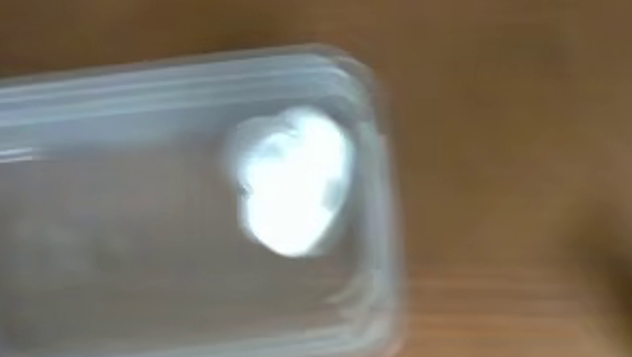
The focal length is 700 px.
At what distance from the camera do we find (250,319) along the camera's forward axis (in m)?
0.402

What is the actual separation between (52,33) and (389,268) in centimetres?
24.0

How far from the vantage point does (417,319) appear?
0.383 m

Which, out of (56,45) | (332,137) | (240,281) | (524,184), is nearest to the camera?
(332,137)

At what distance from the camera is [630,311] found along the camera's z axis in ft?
1.180

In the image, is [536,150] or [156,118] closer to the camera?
[536,150]

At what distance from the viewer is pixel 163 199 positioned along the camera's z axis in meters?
0.419

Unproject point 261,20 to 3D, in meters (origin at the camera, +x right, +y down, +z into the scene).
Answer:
(-0.029, -0.090, 0.418)

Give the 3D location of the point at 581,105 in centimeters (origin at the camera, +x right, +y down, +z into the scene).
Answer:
(15.0, -4.2, 37.7)

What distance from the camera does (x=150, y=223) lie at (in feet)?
1.375

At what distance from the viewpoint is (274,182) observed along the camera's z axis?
0.310 metres

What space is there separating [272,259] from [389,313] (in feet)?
0.241

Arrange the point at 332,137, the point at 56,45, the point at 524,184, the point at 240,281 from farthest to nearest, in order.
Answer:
the point at 56,45
the point at 240,281
the point at 524,184
the point at 332,137

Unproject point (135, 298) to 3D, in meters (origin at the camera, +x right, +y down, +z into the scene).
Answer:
(-0.101, 0.070, 0.417)

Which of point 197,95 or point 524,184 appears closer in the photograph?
point 524,184

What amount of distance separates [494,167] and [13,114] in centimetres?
28.0

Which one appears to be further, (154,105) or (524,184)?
(154,105)

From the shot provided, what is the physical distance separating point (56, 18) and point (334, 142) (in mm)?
213

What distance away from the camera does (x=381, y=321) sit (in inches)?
15.25

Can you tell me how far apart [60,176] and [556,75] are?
0.291 metres

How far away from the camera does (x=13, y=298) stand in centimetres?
43.0

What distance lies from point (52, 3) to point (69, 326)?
0.617 ft

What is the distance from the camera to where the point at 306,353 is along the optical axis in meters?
0.394
